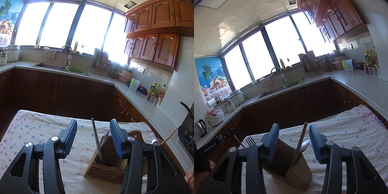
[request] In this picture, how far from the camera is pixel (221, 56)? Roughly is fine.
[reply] 1.8 m.
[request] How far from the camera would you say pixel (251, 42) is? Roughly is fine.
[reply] 1.7 m.
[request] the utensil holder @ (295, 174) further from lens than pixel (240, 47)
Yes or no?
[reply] No.
